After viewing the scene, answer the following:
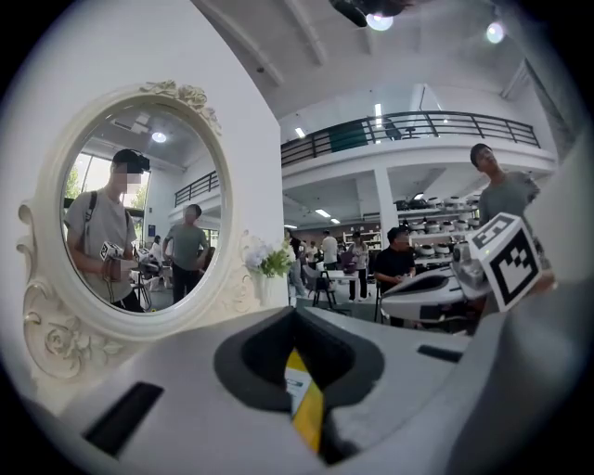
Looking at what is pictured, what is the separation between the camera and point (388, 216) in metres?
2.02

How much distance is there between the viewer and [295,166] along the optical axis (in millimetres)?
2820

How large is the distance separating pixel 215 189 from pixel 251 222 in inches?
7.43

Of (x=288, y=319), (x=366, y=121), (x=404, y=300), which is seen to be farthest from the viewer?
(x=366, y=121)

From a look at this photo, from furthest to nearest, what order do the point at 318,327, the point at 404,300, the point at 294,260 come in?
the point at 294,260 → the point at 404,300 → the point at 318,327

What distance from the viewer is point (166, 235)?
0.28m

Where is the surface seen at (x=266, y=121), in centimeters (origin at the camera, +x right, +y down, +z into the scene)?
(-17.8, -73.8, 73.3)

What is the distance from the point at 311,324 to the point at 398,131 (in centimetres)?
368.5

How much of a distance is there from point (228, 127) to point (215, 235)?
41.2cm

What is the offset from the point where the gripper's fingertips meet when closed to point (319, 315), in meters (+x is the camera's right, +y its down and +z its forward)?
(0.009, 0.001, -0.021)

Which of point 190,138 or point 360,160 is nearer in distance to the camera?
point 190,138

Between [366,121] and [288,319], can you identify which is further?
[366,121]

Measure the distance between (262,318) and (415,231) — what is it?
2993mm

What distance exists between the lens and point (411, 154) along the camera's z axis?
1846 millimetres

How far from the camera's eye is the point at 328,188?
128.95 inches

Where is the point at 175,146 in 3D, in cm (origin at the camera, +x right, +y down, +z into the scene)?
(-34.8, -26.7, 29.3)

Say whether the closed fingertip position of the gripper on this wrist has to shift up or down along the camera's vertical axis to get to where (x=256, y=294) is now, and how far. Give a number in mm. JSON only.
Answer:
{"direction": "down", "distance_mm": 182}

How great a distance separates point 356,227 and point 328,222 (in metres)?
1.11

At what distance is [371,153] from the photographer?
2125mm

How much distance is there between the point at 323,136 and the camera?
272.6 cm

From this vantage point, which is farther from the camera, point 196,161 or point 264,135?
point 264,135

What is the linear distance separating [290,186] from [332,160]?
1023 millimetres

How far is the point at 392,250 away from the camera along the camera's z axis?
152.4 centimetres

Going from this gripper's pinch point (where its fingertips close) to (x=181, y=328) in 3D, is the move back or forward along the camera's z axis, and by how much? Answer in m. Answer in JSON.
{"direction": "forward", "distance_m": 0.138}

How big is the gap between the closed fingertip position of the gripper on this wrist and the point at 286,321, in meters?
0.02

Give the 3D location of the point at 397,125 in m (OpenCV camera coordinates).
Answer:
(2.171, -2.358, 2.093)

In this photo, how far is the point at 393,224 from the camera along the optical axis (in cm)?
199.0
